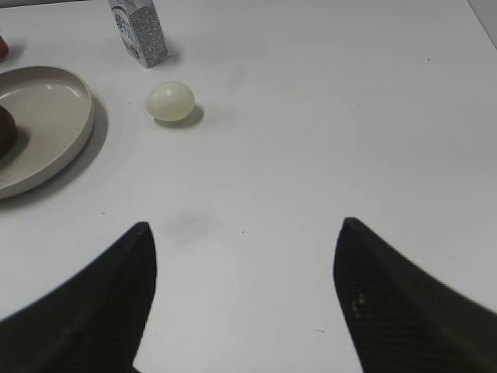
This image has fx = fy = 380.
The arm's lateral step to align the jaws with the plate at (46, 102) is 0.226 m left.
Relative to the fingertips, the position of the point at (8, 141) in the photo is higher.
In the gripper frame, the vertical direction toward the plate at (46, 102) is down.
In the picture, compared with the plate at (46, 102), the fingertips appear lower.
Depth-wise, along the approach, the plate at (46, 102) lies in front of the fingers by 0.349 m.
